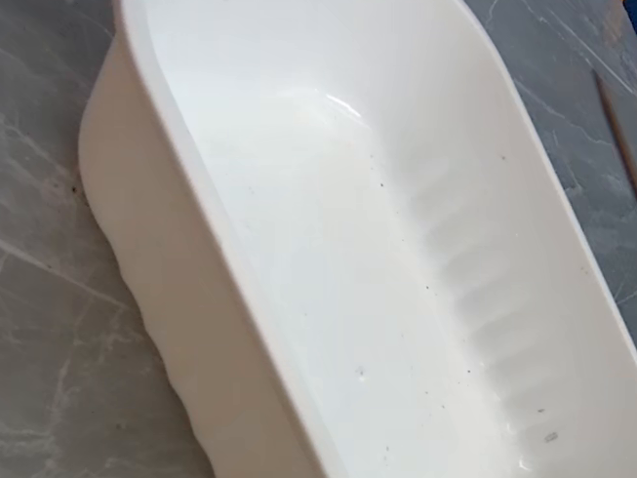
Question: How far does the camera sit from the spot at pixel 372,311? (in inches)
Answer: The spot at pixel 372,311 sits about 10.1 in away.

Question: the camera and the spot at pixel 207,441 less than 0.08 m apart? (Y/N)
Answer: N

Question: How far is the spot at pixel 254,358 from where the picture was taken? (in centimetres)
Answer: It's 14.2 cm away.

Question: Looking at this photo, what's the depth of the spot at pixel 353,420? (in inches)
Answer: Roughly 8.8 in from the viewpoint.

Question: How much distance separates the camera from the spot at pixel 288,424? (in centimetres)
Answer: Maybe 14.0 cm.

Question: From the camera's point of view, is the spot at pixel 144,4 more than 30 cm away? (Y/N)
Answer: N

